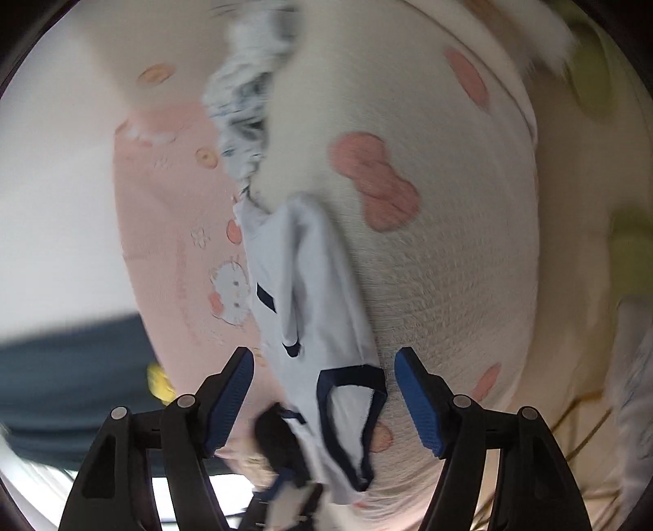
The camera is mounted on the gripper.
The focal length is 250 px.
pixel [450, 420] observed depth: 6.5 cm
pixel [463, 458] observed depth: 4.6 cm
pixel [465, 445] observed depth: 5.0 cm
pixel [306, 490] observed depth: 22.4 cm
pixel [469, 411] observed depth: 6.3 cm
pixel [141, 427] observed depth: 5.6 cm
